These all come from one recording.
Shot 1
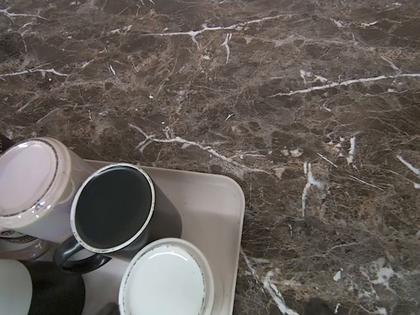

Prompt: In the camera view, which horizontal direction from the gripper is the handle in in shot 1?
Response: left

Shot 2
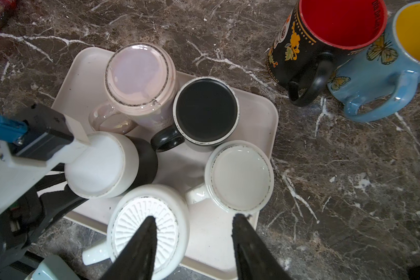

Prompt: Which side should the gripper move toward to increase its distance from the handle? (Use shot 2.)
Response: left

